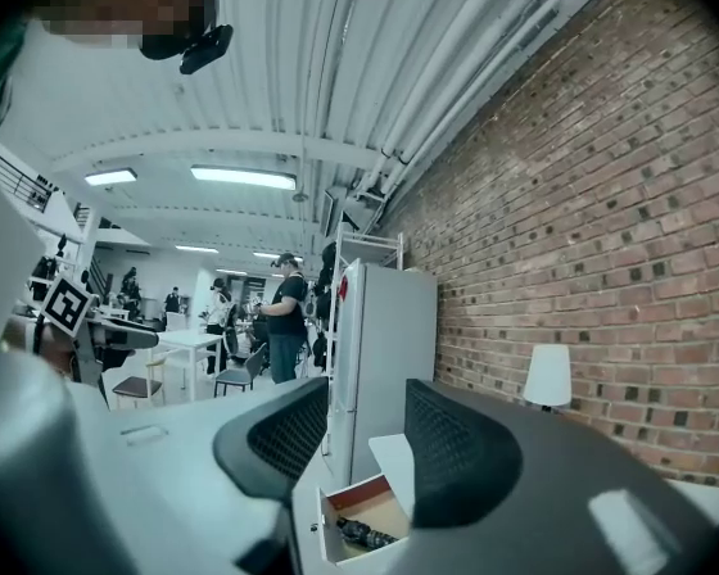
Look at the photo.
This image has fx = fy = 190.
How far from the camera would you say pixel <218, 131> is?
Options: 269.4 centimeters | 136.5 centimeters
136.5 centimeters
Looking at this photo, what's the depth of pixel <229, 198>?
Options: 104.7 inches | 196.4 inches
104.7 inches
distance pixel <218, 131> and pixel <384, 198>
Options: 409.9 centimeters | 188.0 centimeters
188.0 centimeters
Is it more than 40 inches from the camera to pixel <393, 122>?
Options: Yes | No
Yes
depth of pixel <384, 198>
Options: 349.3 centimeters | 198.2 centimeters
198.2 centimeters
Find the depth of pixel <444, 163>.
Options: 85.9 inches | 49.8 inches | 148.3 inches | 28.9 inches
49.8 inches
